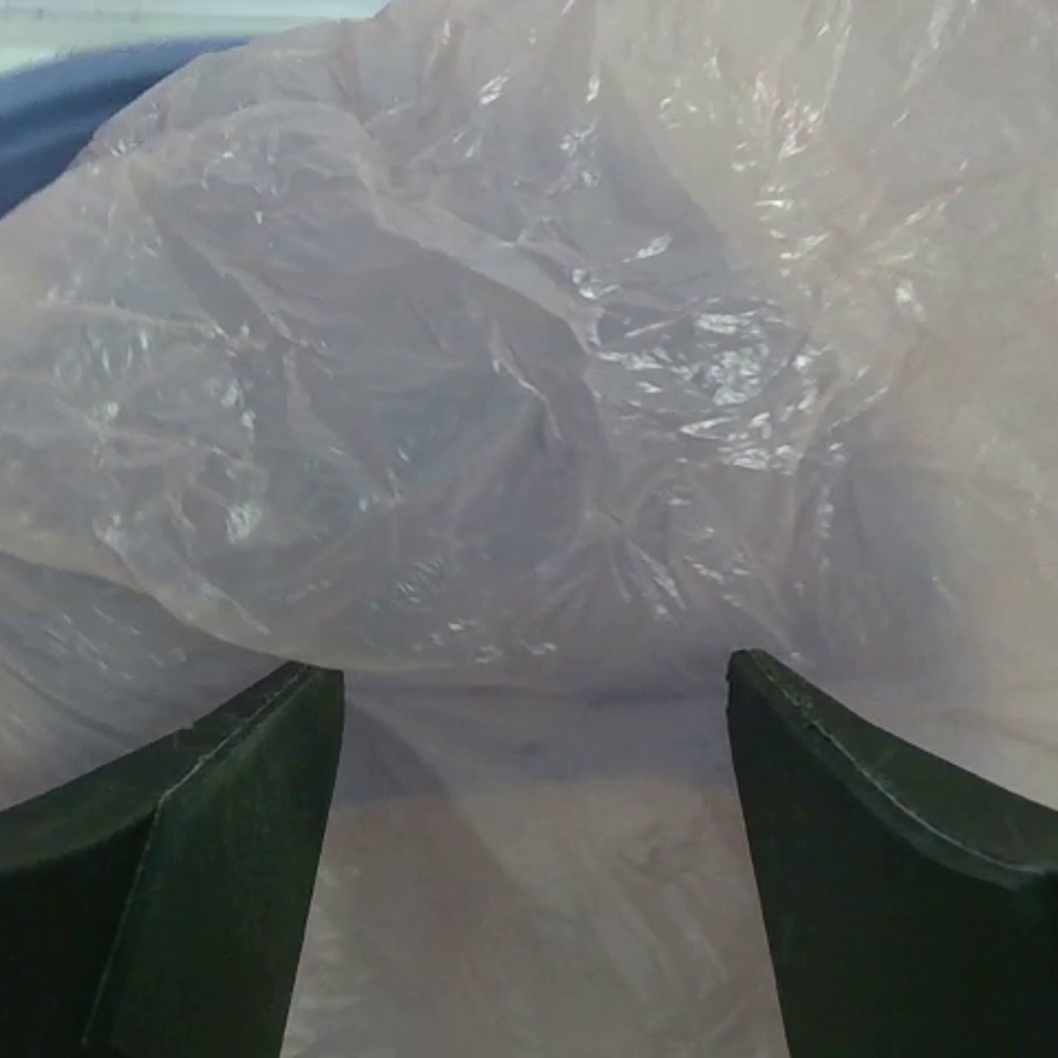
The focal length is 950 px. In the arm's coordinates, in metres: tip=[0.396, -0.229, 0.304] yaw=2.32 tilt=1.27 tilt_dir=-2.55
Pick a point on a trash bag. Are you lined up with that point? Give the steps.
Trash bag: pixel (558, 347)
Spot straight below the gripper: (526, 664)
Gap right in the image ~ -0.005 m, ignoring height (the point only appears right of the landing spot because of the viewpoint)
Gap up in the image ~ 0.047 m
Image right, in the arm's axes = (cos(yaw), sin(yaw)) = (cos(2.32), sin(2.32)) = (-0.681, 0.732)
Image up, in the arm's axes = (-sin(yaw), cos(yaw)) = (-0.732, -0.681)
Move = gap right * image right + gap up * image up = -0.005 * (-0.681, 0.732) + 0.047 * (-0.732, -0.681) = (-0.031, -0.036) m
Target = tip + move = (0.396, -0.229) + (-0.031, -0.036) = (0.365, -0.265) m
Distance to move = sqrt((-0.031)**2 + (-0.036)**2) = 0.048 m
Lined up (within 0.02 m)? 0.048 >= 0.02, so no
